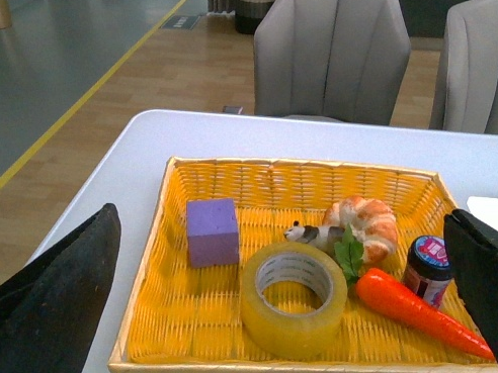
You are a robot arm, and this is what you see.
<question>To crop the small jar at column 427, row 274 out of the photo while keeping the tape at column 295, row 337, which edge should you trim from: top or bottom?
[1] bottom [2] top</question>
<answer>2</answer>
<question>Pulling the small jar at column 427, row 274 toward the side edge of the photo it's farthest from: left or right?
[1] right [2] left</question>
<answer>2</answer>
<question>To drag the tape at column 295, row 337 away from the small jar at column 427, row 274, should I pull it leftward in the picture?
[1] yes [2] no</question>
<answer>1</answer>
